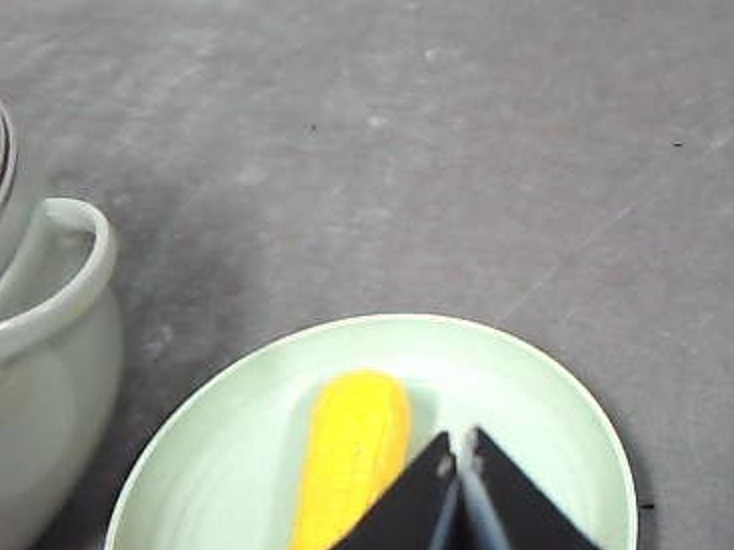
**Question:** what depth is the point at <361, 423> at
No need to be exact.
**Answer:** 36 cm

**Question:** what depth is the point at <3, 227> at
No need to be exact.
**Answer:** 33 cm

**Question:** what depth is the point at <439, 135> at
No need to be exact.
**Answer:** 57 cm

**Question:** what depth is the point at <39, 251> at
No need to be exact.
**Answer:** 34 cm

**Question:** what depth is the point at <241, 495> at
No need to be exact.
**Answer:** 39 cm

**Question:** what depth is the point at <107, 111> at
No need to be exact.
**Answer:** 64 cm

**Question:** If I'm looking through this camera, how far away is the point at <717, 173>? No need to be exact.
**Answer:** 50 cm

